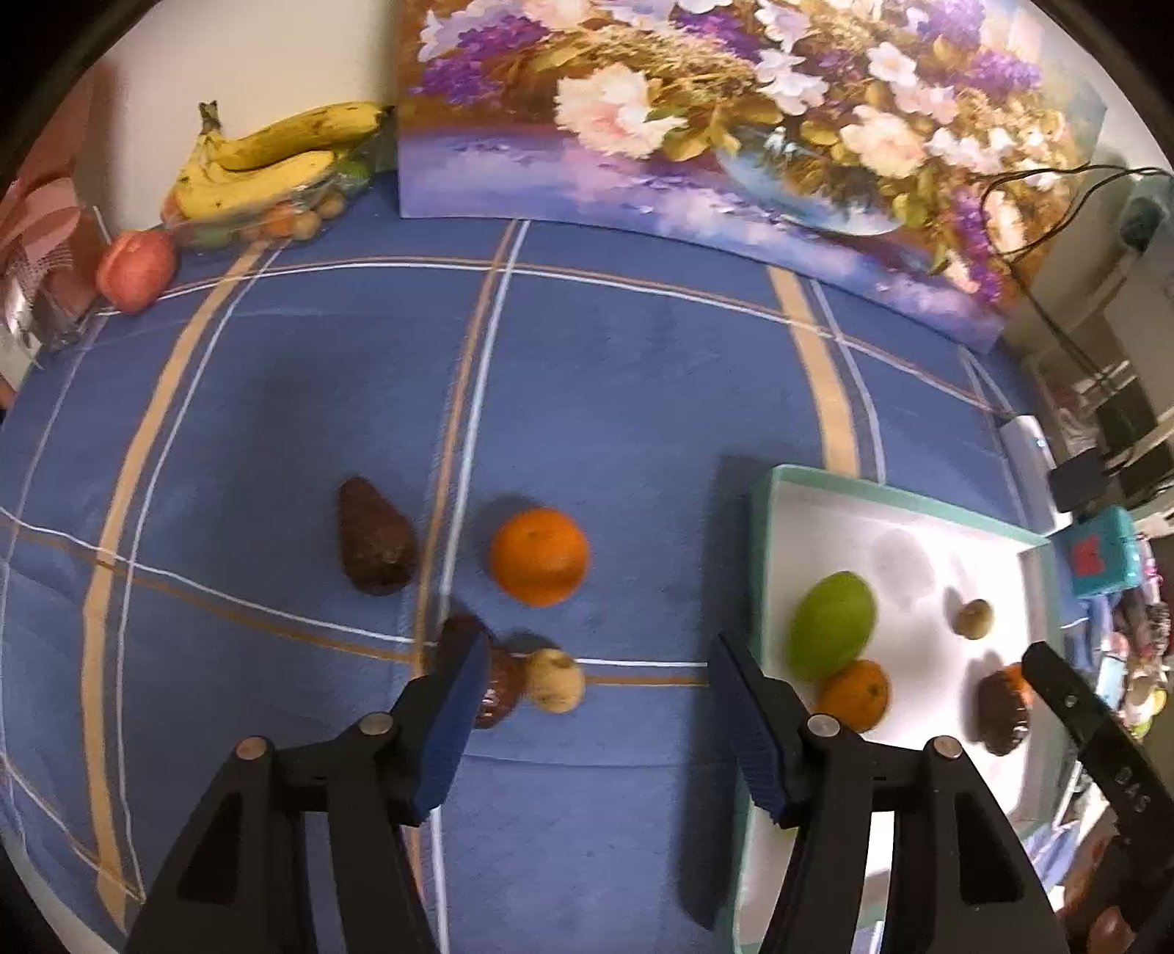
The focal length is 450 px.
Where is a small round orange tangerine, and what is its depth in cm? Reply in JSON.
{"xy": [540, 555], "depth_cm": 16.7}
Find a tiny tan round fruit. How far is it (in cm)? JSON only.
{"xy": [556, 684], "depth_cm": 16.1}
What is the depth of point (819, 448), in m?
0.235
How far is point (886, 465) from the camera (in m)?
0.242
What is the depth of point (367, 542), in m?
0.160
